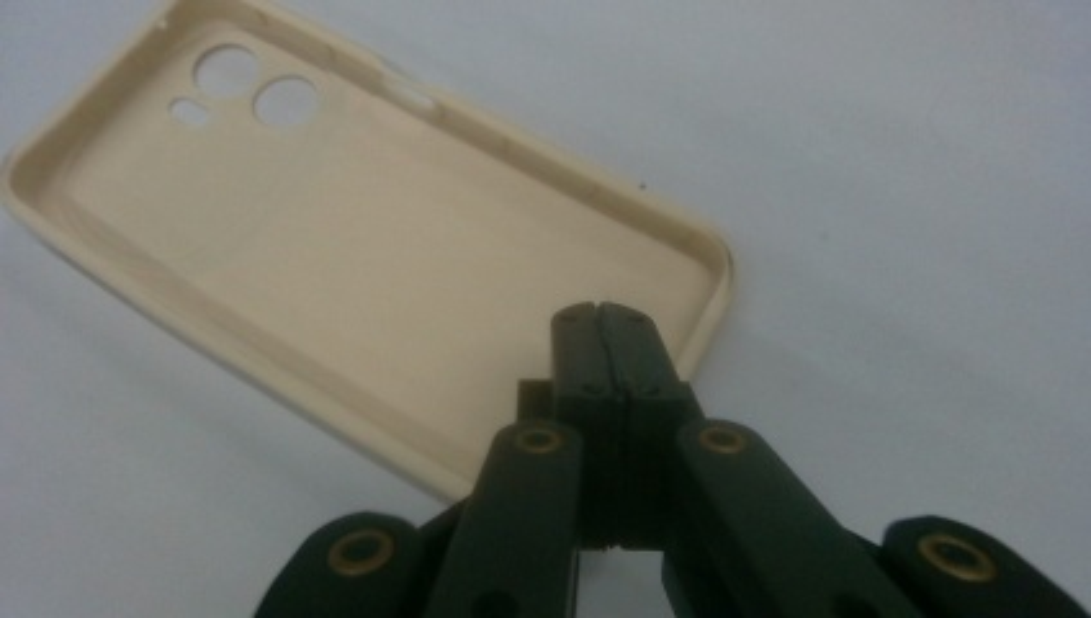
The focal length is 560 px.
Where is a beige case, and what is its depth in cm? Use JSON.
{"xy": [358, 238], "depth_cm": 14.2}
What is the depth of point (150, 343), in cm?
13.4
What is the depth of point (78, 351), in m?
0.134
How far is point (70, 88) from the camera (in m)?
0.156
